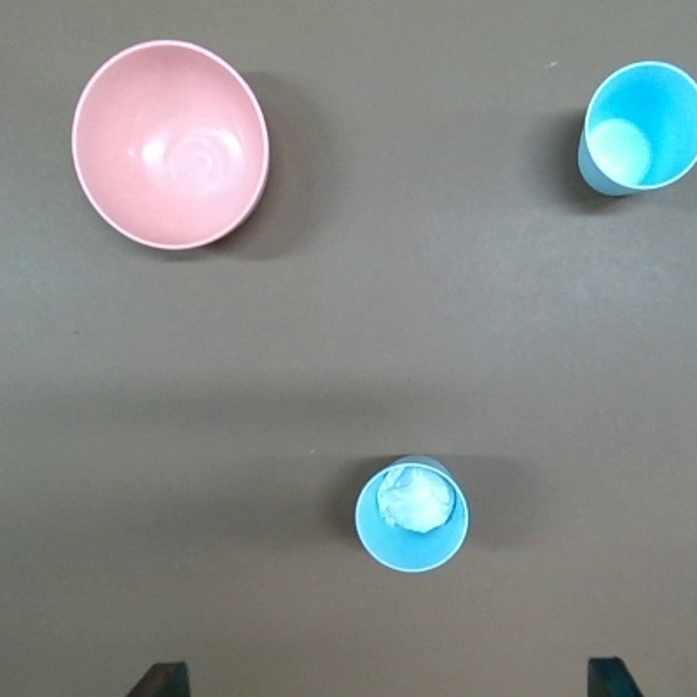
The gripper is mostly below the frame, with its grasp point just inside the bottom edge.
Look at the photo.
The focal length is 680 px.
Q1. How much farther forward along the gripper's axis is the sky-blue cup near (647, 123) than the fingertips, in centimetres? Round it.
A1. 34

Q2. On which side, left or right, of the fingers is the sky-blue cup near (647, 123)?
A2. right

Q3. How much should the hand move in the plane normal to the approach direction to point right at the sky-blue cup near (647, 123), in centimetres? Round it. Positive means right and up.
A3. (16, 23)

